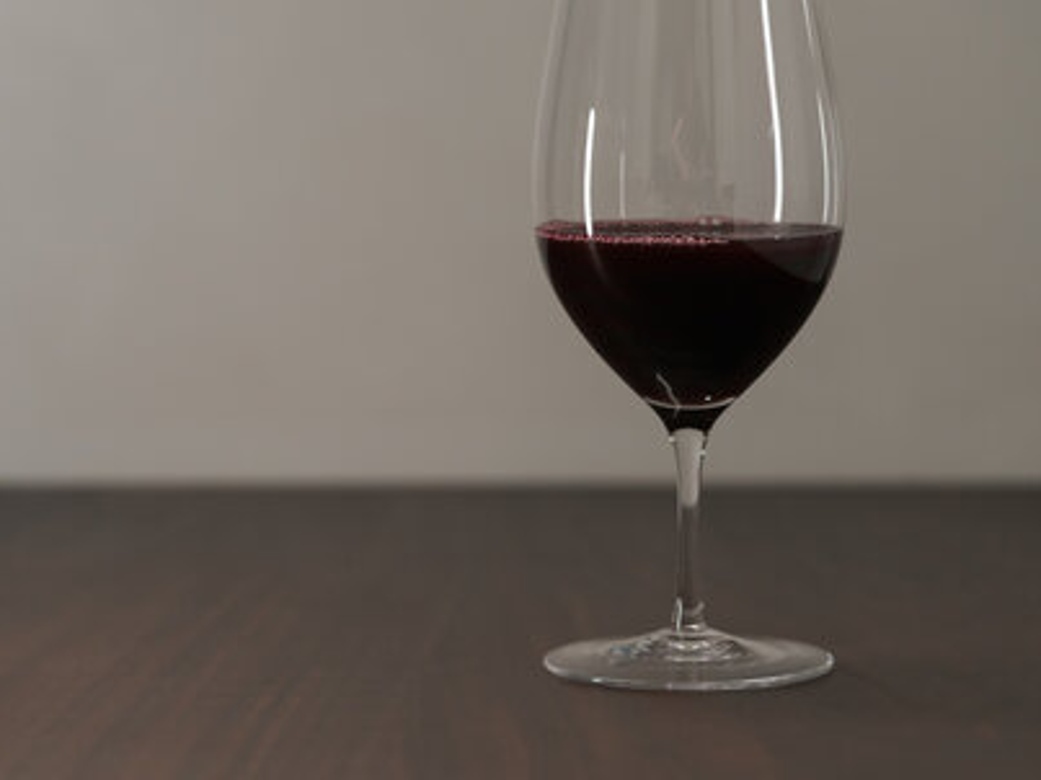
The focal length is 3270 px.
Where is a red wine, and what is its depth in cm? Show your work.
Location: (688, 303)
Edges: (561, 300), (814, 303)
Size in the image = √((814 − 561)² + (303 − 300)²) = 253 px
Physical size ≈ 7.3 cm
Distance = focal length × physical size ÷ size in the image = 3270 × 7.3 ÷ 253 = 94.4 cm
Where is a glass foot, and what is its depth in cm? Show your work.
Location: (688, 662)
Edges: (543, 659), (830, 662)
Size in the image = √((830 − 543)² + (662 − 659)²) = 287 px
Physical size ≈ 8.4 cm
Distance = focal length × physical size ÷ size in the image = 3270 × 8.4 ÷ 287 = 95.7 cm
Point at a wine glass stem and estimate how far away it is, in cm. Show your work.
Location: (688, 528)
Edges: (688, 631), (690, 430)
Size in the image = √((690 − 688)² + (631 − 430)²) = 201 px
Physical size ≈ 6.0 cm
Distance = focal length × physical size ÷ size in the image = 3270 × 6.0 ÷ 201 = 97.6 cm
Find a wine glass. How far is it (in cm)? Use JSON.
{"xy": [685, 225], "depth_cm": 92.5}
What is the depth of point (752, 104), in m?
0.926
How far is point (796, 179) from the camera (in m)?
0.929
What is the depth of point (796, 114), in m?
0.931
